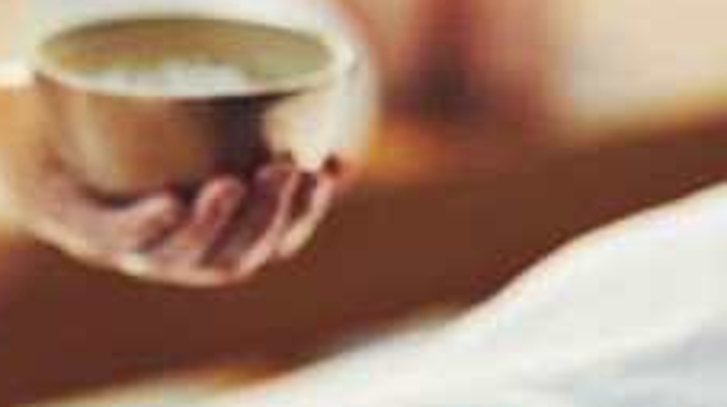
please estimate depth for the bowl of salt located at [187, 100]
Give it in meters. Round it.
1.3 m

please estimate depth for pixel [549, 402]
Give it in meters. Round it.
1.3 m

please estimate depth for the bowl rim located at [251, 91]
Give it in meters. Round it.
1.3 m

please estimate depth for pixel [645, 257]
Give it in meters. Round it.
1.4 m

please estimate depth for pixel [164, 171]
Give it in meters. Round it.
1.3 m

please estimate depth for pixel [158, 238]
Give it in meters. Round it.
1.4 m

What distance is there between pixel [549, 402] and the bowl rim located at [251, 91] (meters)? Round it.
0.2 m

Please compute the straight-line distance between pixel [645, 257] and pixel [158, 238]. Give it in meters. Round it.
0.2 m

